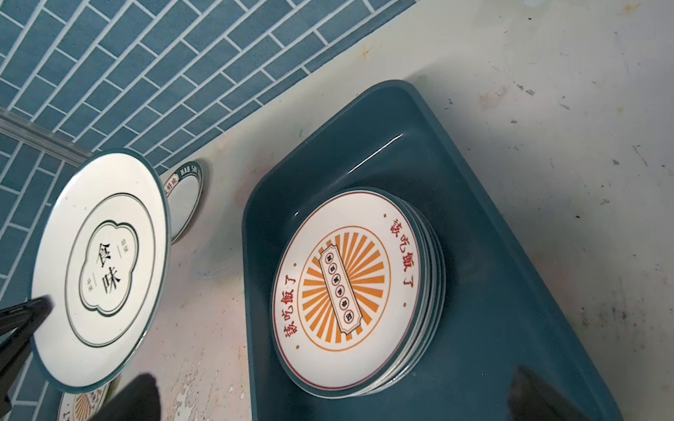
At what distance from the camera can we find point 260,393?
0.33 metres

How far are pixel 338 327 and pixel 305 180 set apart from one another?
0.18 m

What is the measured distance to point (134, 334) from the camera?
0.26 meters

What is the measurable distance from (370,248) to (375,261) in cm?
1.3

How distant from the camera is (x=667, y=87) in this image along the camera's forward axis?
281 mm

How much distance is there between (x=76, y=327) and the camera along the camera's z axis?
302mm

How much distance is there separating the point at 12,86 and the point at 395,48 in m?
0.73

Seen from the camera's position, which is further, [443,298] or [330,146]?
[330,146]

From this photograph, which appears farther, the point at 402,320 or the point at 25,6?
the point at 25,6

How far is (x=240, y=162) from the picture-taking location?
2.096 ft

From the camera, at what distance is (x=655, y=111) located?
279 mm

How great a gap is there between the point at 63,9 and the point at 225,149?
32.4 centimetres

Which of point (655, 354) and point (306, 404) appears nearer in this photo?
point (655, 354)

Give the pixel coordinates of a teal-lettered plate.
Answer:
(185,197)

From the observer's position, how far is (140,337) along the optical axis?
25.7 centimetres

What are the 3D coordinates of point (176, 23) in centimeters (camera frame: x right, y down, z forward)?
(-26.2, -28.6, 55.3)

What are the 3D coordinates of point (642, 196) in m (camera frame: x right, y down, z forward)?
(0.224, -0.012, 0.267)

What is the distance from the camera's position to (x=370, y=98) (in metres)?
0.38
